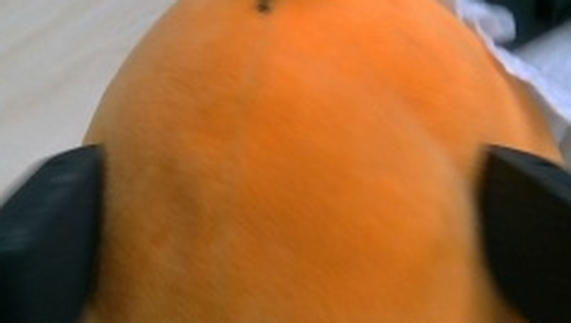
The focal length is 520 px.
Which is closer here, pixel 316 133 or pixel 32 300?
pixel 32 300

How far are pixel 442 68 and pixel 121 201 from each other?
0.061 meters

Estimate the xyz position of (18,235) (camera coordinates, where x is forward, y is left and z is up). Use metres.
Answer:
(0.060, 0.032, -0.009)

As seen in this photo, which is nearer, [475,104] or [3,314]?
[3,314]

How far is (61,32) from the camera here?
227 millimetres

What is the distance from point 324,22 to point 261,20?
0.040 ft

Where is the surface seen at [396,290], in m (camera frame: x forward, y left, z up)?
(0.092, -0.019, -0.022)

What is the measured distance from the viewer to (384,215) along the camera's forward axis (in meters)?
0.094

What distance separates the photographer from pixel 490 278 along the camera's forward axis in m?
0.089

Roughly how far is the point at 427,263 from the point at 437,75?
0.107 feet

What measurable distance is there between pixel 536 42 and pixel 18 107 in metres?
0.179

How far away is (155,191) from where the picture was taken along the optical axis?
8.4 centimetres

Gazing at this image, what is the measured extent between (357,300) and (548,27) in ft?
0.268

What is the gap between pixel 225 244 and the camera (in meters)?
0.084

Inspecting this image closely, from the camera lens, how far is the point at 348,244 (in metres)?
0.089

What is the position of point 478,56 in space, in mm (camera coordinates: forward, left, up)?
(100, -36, 20)

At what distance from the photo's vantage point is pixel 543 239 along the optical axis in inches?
3.09

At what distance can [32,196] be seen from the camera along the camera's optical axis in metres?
0.071

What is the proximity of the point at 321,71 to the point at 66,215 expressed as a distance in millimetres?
52

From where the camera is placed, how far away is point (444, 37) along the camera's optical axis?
10.2cm
